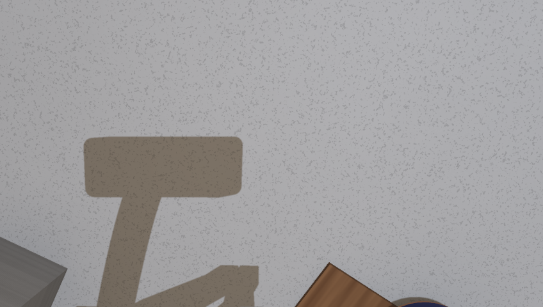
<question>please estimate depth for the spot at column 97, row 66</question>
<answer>0.156 metres</answer>
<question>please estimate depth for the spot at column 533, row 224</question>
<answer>0.164 metres</answer>
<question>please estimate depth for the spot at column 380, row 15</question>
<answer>0.149 metres</answer>
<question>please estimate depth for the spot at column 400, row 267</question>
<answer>0.170 metres</answer>
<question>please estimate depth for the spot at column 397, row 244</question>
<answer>0.168 metres</answer>
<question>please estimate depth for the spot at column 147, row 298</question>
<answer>0.177 metres</answer>
